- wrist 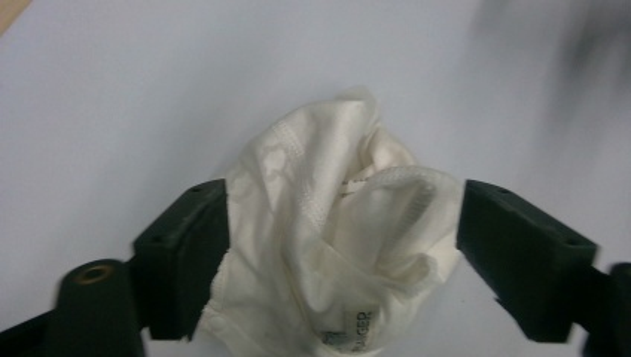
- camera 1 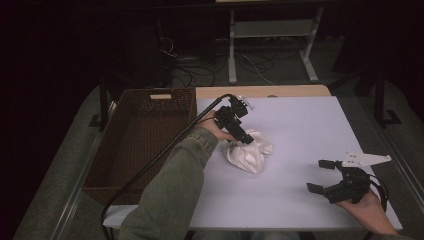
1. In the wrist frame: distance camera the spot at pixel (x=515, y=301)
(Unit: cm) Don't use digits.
Seven centimetres.
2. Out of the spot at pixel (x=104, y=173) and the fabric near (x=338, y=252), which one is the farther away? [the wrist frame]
The spot at pixel (x=104, y=173).
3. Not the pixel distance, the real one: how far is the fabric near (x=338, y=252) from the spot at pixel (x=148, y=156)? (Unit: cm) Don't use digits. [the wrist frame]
Sixteen centimetres.
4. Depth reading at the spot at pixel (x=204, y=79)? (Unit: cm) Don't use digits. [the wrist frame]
Twenty-four centimetres.
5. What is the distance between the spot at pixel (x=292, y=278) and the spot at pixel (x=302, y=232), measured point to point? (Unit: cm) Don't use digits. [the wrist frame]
Two centimetres.
